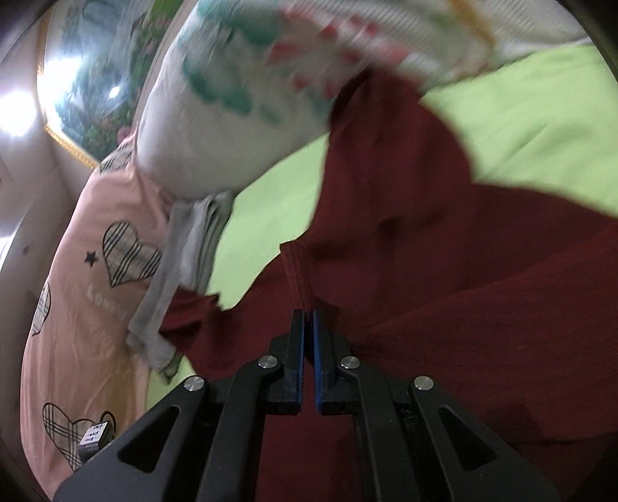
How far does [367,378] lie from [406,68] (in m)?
0.368

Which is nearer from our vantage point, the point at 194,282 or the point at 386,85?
the point at 386,85

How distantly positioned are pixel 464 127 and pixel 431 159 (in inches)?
3.10

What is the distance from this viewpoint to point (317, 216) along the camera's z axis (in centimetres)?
26.3

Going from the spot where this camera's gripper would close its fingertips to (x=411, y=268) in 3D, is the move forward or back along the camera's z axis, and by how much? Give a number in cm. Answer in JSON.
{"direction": "forward", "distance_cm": 5.6}

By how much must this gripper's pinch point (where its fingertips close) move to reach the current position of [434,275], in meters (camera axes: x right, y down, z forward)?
(0.102, -0.019, 0.039)

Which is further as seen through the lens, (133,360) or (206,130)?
(133,360)

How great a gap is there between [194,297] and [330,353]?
444mm

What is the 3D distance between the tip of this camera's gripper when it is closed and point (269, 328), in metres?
0.158

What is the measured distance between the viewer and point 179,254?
1.917ft

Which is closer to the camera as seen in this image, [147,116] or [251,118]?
[251,118]

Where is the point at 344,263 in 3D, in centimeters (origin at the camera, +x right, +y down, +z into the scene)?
(3.9, 1.0, 23.5)

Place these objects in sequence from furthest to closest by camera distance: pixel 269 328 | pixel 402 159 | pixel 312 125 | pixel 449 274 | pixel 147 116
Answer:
pixel 147 116 → pixel 312 125 → pixel 269 328 → pixel 402 159 → pixel 449 274

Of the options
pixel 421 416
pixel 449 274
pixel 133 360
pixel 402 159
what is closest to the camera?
pixel 421 416

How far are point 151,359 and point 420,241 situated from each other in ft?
1.893

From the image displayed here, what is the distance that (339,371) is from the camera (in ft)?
0.247

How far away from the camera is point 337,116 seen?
0.321 meters

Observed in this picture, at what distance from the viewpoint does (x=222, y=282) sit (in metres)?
0.443

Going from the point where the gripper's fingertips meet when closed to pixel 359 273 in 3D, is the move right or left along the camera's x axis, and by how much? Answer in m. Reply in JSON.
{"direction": "right", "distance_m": 0.050}

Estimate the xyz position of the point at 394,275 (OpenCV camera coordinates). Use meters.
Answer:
(0.078, 0.019, 0.195)

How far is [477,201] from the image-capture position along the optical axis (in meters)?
0.156

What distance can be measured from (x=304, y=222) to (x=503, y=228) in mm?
250

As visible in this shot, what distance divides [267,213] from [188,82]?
0.306 meters

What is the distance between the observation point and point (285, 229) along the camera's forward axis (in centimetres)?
35.5

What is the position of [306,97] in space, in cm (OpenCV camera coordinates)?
(0.2, -25.4, 32.1)

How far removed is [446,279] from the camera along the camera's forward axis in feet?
0.524

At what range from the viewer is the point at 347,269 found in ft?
0.760
